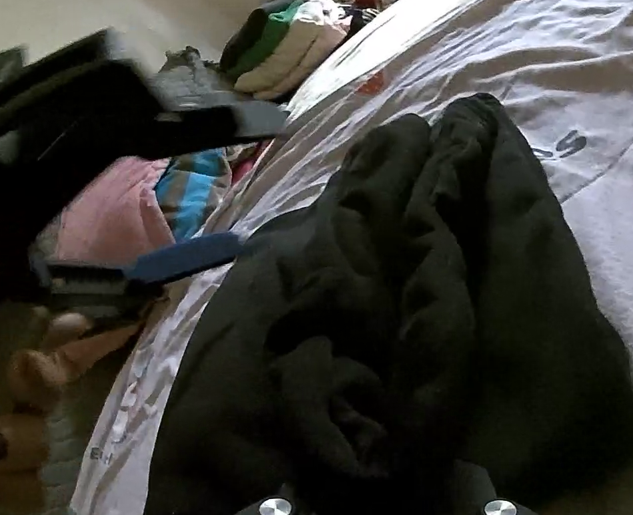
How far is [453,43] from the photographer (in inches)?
14.75

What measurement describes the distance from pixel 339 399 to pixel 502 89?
23.4cm

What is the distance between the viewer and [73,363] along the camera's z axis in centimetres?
82.4

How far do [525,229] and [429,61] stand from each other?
1.127 ft

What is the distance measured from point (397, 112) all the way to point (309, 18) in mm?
1453

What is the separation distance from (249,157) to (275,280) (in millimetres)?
929

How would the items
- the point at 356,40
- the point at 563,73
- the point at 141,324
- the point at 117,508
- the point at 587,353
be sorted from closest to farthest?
the point at 587,353 < the point at 563,73 < the point at 117,508 < the point at 141,324 < the point at 356,40

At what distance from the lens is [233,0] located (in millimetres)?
2338

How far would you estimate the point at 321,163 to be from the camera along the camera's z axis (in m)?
0.476

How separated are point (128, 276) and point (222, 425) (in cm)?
8.9

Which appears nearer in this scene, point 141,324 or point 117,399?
point 117,399

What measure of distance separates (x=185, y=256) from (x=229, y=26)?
2.755m

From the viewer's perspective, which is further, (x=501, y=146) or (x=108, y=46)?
(x=501, y=146)

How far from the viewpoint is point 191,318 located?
535mm

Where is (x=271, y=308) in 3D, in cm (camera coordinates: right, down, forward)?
(-1.8, 1.9, 15.9)

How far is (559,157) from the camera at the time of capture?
0.165m

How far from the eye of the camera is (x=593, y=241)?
0.390ft

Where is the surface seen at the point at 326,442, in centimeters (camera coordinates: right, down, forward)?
(0.2, 5.2, 10.8)

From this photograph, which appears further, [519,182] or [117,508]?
[117,508]

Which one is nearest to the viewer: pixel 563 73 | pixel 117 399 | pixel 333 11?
pixel 563 73

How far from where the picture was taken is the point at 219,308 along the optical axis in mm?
202

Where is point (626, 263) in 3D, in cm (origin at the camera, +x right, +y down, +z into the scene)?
(9.7, -0.2, 10.2)

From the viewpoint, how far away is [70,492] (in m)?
0.668
